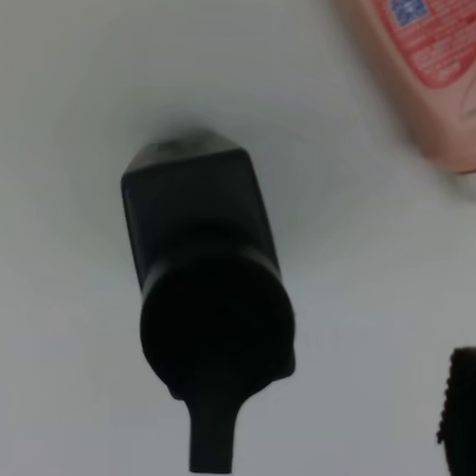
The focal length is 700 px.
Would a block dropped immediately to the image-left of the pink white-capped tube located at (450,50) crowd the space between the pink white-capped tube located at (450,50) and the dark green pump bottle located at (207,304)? yes
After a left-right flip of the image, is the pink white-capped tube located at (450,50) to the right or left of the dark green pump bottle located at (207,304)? left
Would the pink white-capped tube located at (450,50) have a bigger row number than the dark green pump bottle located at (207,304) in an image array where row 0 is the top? no
